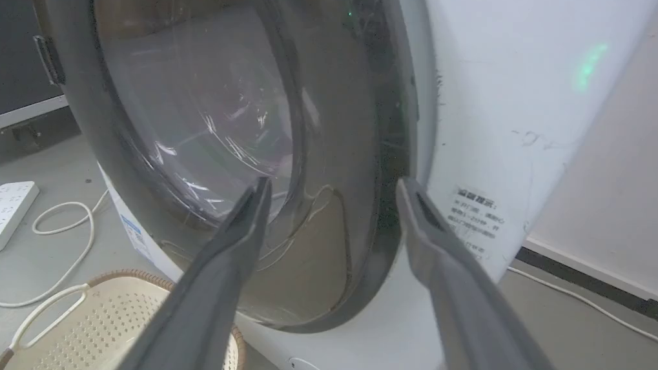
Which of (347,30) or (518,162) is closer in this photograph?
(347,30)

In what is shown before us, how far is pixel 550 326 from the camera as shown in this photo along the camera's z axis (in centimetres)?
66.1

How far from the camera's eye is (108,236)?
0.754 meters

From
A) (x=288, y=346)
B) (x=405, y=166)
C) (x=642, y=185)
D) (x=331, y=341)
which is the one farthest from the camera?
(x=642, y=185)

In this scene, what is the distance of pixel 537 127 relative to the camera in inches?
5.94

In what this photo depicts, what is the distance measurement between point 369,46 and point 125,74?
364mm

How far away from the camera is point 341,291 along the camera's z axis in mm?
213

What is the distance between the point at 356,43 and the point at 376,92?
0.83 inches

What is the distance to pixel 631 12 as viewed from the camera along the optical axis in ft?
0.372

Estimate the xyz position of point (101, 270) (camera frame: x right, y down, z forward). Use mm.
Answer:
(-499, 187, 678)

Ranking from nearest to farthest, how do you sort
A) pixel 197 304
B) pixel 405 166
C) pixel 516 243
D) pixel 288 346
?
1. pixel 197 304
2. pixel 405 166
3. pixel 516 243
4. pixel 288 346

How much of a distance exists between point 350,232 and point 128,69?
1.143 feet

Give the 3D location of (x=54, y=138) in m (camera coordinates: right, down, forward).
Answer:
(-0.985, -0.166, 1.080)

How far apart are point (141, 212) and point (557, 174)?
1.490 feet

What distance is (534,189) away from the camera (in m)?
0.165

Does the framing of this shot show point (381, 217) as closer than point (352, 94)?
No

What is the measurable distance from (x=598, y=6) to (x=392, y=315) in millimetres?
256

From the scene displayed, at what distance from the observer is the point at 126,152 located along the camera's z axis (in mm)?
402

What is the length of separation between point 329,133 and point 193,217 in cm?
28.3

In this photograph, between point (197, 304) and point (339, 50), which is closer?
point (197, 304)

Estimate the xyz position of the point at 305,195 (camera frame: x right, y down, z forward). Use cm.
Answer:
(-1.4, 0.7, 19.2)

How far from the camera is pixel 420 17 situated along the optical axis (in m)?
0.153

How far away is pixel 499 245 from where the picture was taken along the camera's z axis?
0.631 ft
